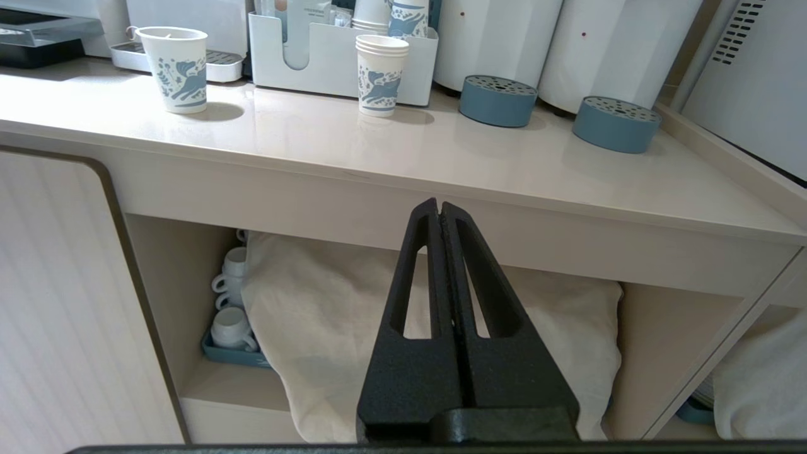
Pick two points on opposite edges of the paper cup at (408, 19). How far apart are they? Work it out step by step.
Physical size: about 5.7 cm
Endpoints: (389, 19), (428, 19)
Apparent size = 428 - 389 = 39 px
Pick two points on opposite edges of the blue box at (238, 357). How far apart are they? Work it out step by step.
Physical size: about 12.6 cm
Endpoints: (202, 342), (264, 368)
Apparent size = sqrt((264 - 202)^2 + (368 - 342)^2) = 67 px
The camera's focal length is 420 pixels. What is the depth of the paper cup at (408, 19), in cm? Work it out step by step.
Distance = focal length * physical size / apparent size = 420 * 5.7 / 39 = 61.4 cm
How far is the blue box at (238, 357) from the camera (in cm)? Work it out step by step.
Distance = focal length * physical size / apparent size = 420 * 12.6 / 67 = 79.0 cm
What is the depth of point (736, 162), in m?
0.59
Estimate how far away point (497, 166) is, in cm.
51.6
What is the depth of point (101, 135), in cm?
44.7
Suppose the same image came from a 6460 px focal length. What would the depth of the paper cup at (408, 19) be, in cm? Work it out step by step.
Distance = focal length * physical size / apparent size = 6460 * 5.7 / 39 = 944.2 cm
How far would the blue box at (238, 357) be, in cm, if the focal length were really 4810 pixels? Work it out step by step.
Distance = focal length * physical size / apparent size = 4810 * 12.6 / 67 = 904.6 cm
